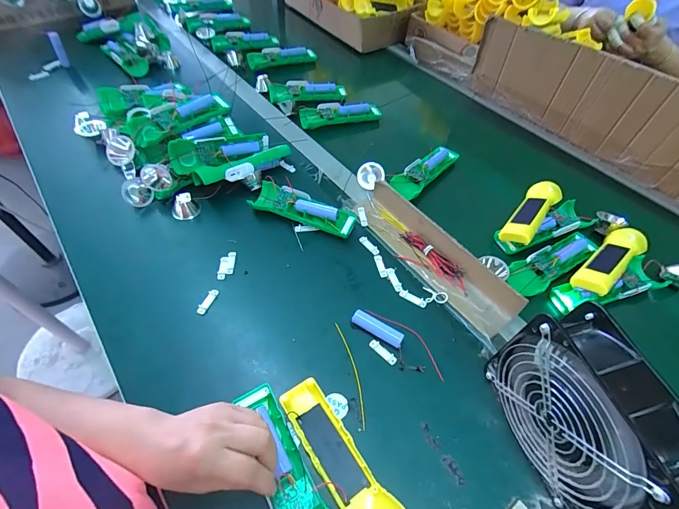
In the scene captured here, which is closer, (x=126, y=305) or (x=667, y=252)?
(x=126, y=305)

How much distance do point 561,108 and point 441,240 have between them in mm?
473

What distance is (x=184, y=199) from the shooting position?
21.52 inches

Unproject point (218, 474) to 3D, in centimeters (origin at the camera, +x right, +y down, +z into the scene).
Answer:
(-9.0, 16.5, 25.9)

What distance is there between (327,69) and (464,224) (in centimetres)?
55.9

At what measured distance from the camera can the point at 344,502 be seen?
1.051ft

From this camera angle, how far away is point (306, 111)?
2.363 feet

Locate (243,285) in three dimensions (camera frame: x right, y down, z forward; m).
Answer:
(-0.133, 0.043, 0.483)

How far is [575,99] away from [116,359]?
88.8 cm

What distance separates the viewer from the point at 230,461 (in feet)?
0.86

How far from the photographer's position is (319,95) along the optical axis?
2.519 feet

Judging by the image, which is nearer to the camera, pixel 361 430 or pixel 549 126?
pixel 361 430

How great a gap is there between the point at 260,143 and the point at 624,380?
580 millimetres

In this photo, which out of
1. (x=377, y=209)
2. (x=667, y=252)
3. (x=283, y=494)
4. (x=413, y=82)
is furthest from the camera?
(x=413, y=82)

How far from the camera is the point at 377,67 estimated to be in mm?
974

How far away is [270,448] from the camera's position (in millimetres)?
280

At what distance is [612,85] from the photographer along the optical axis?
63.4 centimetres

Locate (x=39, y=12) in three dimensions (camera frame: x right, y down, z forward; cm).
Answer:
(-81.6, -65.8, 95.7)

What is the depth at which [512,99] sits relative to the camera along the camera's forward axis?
789 mm

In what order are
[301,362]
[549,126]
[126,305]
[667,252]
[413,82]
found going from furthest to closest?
[413,82] > [549,126] > [667,252] > [126,305] > [301,362]

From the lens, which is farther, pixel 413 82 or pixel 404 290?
pixel 413 82

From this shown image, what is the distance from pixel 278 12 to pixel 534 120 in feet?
3.53

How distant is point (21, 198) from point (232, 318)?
1258 mm
